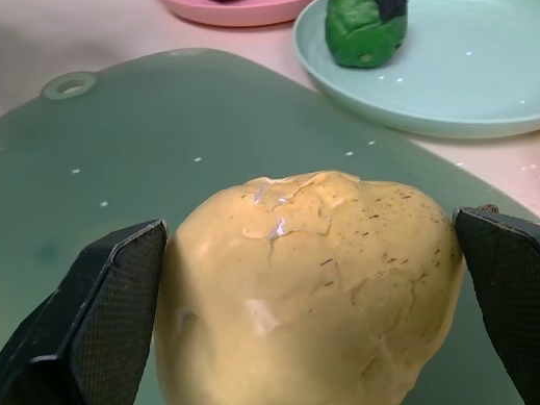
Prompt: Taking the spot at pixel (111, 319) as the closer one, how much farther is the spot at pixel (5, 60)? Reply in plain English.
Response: Roughly 25.4 cm.

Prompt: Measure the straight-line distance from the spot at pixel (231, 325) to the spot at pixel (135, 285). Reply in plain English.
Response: Close to 2.0 cm.

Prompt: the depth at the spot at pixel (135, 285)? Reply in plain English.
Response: The spot at pixel (135, 285) sits about 7.7 cm away.

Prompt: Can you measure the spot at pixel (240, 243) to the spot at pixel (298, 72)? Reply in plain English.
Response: Roughly 21.2 cm in a straight line.

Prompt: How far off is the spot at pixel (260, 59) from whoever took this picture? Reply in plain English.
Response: 28.9 cm.

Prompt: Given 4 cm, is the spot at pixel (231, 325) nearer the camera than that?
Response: no

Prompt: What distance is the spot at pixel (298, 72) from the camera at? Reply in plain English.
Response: Looks like 27.3 cm.

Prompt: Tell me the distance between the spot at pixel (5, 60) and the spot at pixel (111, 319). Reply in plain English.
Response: Roughly 33.9 cm in a straight line.

